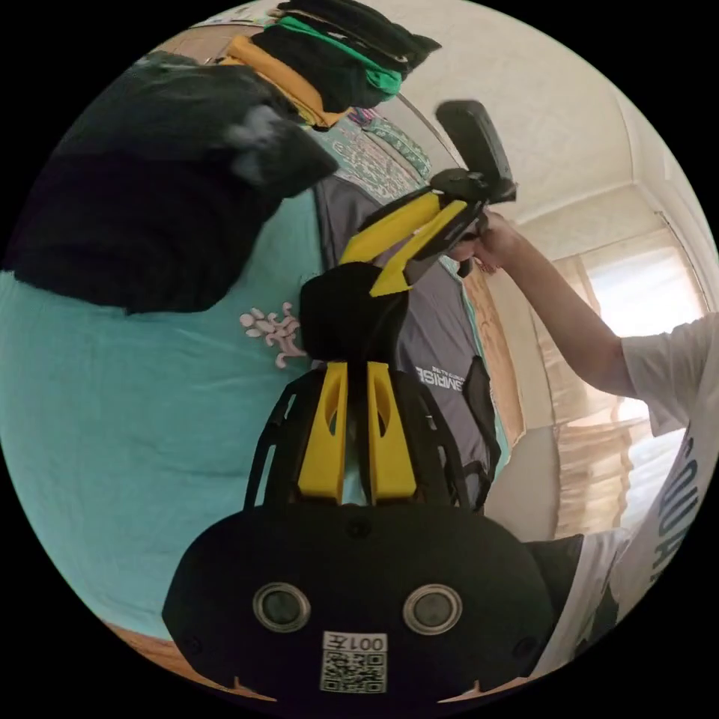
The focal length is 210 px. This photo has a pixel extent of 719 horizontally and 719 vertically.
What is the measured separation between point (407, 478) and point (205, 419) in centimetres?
16.5

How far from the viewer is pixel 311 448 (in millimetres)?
74

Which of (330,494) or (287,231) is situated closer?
(330,494)

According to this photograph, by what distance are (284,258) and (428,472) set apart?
282mm

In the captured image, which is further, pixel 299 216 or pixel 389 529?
pixel 299 216

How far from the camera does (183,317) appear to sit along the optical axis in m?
0.147

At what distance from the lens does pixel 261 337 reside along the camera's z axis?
0.199 m

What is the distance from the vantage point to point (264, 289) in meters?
0.214

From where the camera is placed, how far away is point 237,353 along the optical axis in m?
0.177

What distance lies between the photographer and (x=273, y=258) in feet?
0.759

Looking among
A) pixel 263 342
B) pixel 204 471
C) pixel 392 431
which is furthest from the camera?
pixel 263 342

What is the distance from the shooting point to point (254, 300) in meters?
0.202

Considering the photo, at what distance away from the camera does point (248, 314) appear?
0.635 feet

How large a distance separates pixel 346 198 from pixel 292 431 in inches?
19.95

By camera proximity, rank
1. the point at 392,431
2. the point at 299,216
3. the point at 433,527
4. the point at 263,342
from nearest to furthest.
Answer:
the point at 433,527
the point at 392,431
the point at 263,342
the point at 299,216

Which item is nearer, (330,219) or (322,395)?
(322,395)

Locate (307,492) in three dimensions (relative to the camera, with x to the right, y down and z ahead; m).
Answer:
(-0.018, 0.041, 0.060)

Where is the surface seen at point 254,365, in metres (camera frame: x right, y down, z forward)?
(-0.105, -0.002, 0.186)

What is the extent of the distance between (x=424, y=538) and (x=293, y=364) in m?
0.201

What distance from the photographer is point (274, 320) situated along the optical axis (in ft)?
0.700

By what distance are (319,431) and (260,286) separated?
0.657ft

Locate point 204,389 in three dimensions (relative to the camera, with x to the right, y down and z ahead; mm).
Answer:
(-135, 19, 148)

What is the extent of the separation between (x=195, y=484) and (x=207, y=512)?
25 millimetres
